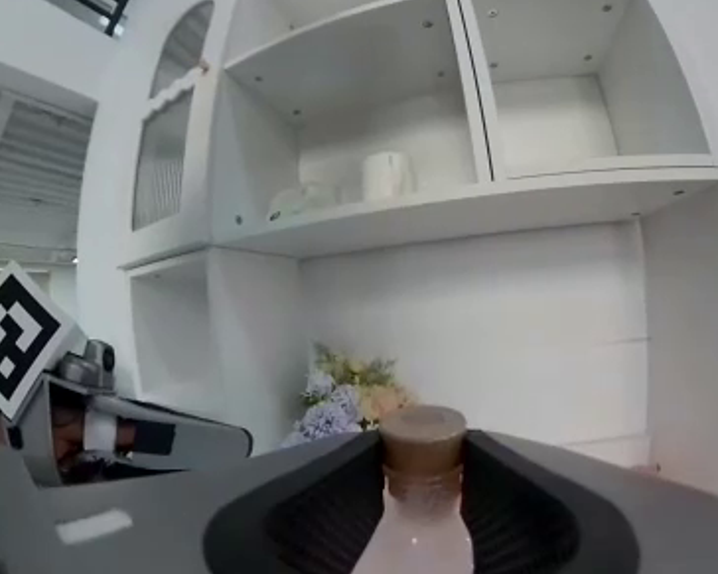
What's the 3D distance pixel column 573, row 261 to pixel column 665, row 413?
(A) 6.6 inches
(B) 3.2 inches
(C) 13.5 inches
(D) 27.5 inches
(C)
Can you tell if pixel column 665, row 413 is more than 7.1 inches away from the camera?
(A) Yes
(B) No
(A)
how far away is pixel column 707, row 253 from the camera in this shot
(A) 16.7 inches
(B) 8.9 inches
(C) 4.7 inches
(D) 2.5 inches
(B)
